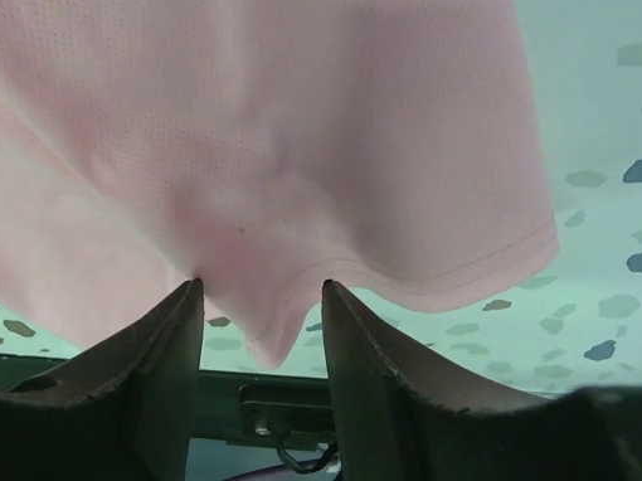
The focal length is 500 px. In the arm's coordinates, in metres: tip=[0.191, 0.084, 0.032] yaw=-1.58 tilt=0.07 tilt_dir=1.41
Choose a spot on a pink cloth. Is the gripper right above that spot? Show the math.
Pink cloth: pixel (108, 108)
Going straight down, the gripper lands at: (265, 236)
Gap right in the image: about -0.040 m
Gap up in the image: about 0.048 m
Image right, in the arm's axes = (cos(yaw), sin(yaw)) = (cos(-1.58), sin(-1.58)) = (-0.009, -1.000)
Image up, in the arm's axes = (-sin(yaw), cos(yaw)) = (1.000, -0.009)
Move = gap right * image right + gap up * image up = -0.040 * (-0.009, -1.000) + 0.048 * (1.000, -0.009) = (0.048, 0.040) m
Target = tip + move = (0.191, 0.084) + (0.048, 0.040) = (0.239, 0.124) m
Length of the move = sqrt(0.048^2 + 0.040^2) = 0.062 m
Lined up (within 0.02 m)? 0.062 >= 0.02, so no
